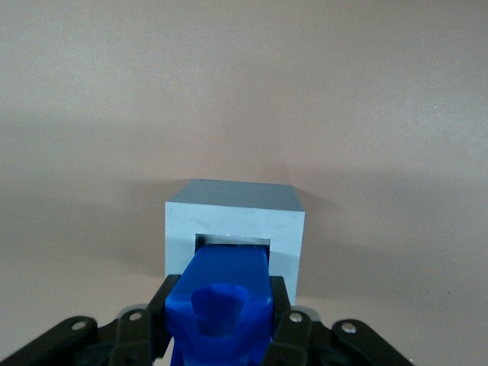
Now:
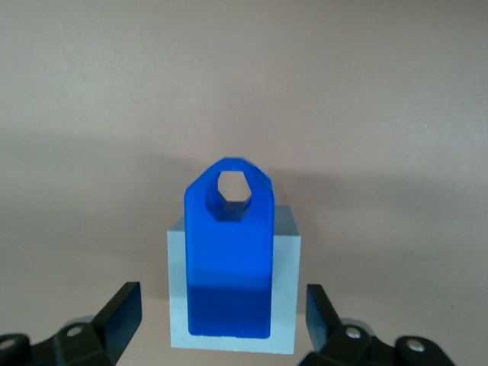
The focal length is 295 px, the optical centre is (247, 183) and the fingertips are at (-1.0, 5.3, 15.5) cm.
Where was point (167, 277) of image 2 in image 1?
[163, 251]
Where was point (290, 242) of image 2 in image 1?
[293, 217]
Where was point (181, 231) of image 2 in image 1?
[180, 203]
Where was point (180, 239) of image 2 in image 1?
[178, 211]
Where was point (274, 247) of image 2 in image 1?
[276, 222]
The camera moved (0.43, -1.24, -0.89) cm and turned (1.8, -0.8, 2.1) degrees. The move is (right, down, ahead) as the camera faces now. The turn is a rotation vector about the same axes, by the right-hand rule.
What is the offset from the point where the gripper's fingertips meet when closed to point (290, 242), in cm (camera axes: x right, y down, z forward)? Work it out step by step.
In image 1: (293, 217)
Lens distortion: small
Corrected for the turn = (293, 217) rotated by (-1.8, 0.8, -2.1) degrees = (299, 225)
Disparity in y = 225 - 242 = -17 px
Pixels from centre = 225 - 183 = 42 px
Depth = (focal length · move down - pixels from centre · move ahead) / disparity = (295 · (-1.24) - 42 · (-0.89)) / (-17) = (-365.8 - (-37.38)) / (-17) = -328.42 / (-17) = 19.3 cm
Right of the camera = (x - centre x) · depth / focal length = (290 - 247) · 19.3 / 295 = 2.8 cm
Down from the camera = (y - centre y) · depth / focal length = (242 - 183) · 19.3 / 295 = 3.9 cm
Offset = (right, down, depth) - fingertips = (2.8, 3.9, 19.3) - (-1.0, 5.3, 15.5) = (3.8, -1.4, 3.8) cm
Is that point where the fingertips would close? no
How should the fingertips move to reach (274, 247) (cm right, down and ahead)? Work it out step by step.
In image 1: (276, 222)
Lens distortion: small
Corrected for the turn = (276, 222) rotated by (-1.8, 0.8, -2.1) degrees = (282, 230)
Disparity in y = 230 - 247 = -17 px
Pixels from centre = 230 - 183 = 47 px
Depth = (focal length · move down - pixels from centre · move ahead) / disparity = (295 · (-1.24) - 47 · (-0.89)) / (-17) = (-365.8 - (-41.83)) / (-17) = -323.97 / (-17) = 19.1 cm
Right of the camera = (x - centre x) · depth / focal length = (274 - 247) · 19.1 / 295 = 1.7 cm
Down from the camera = (y - centre y) · depth / focal length = (247 - 183) · 19.1 / 295 = 4.1 cm
Offset = (right, down, depth) - fingertips = (1.7, 4.1, 19.1) - (-1.0, 5.3, 15.5) = (2.7, -1.2, 3.6) cm
Is that point where the fingertips would close? no
